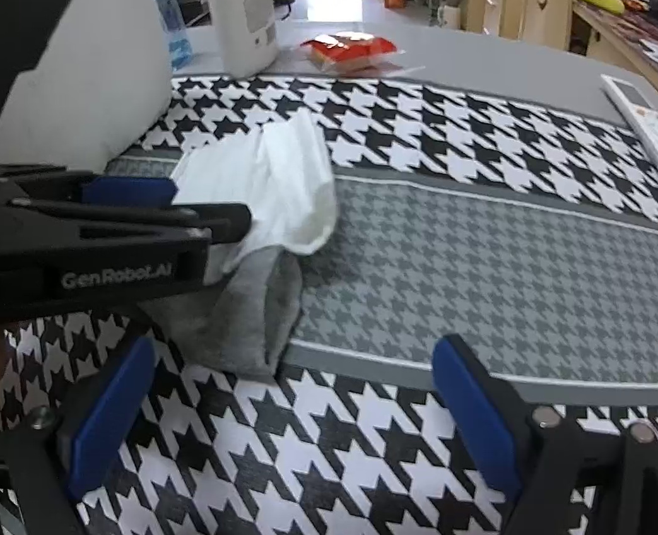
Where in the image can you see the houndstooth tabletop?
(417,131)

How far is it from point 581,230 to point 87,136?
0.310 meters

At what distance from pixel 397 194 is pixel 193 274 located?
0.129m

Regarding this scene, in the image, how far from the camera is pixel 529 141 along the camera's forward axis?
236 millimetres

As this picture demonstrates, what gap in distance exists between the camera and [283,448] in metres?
0.129

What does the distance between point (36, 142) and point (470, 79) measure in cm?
33.4

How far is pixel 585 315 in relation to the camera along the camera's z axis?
154 millimetres

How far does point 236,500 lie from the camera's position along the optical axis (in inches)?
4.61

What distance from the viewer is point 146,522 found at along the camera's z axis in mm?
109

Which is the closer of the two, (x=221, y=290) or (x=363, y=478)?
(x=363, y=478)

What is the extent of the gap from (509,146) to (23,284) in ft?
0.873

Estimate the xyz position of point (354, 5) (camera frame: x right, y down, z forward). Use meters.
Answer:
(0.264, -2.195, 2.723)

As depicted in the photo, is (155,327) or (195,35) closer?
(155,327)

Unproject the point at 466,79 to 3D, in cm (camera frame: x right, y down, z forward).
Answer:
(12.3, -15.9, 29.2)

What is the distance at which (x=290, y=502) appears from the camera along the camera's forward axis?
117mm

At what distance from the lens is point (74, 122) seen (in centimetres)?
19.2

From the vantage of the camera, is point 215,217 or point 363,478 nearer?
point 363,478

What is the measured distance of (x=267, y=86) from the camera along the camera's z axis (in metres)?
0.291
